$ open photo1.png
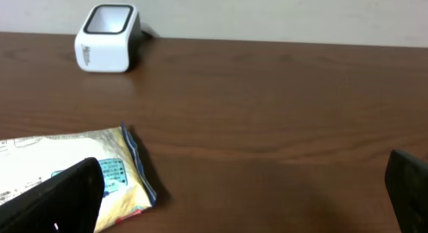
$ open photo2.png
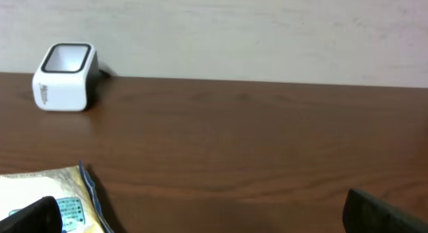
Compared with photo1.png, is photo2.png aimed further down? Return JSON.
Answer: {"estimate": "no"}
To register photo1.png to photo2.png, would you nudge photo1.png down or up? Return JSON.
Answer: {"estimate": "down"}
